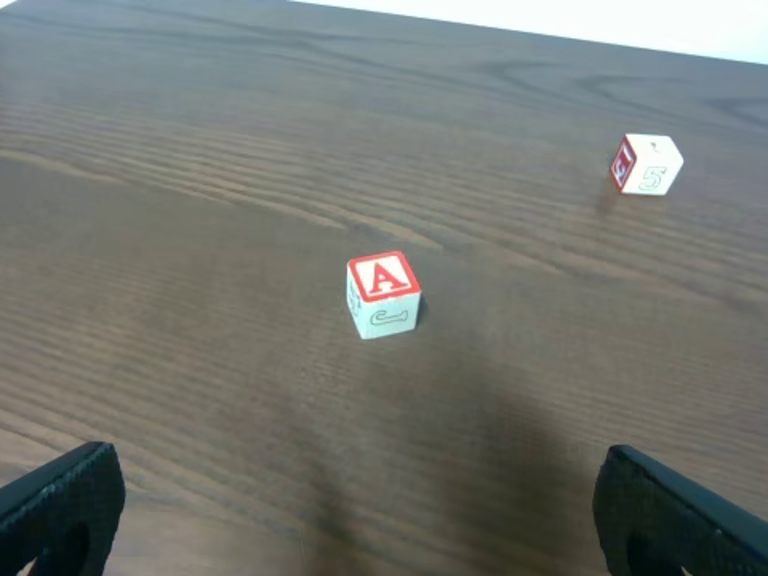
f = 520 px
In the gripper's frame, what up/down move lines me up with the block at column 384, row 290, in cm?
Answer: down: 3.9 cm
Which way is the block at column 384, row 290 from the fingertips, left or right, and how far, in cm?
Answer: right: 1.5 cm
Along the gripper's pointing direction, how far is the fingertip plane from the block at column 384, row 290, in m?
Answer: 0.155 m
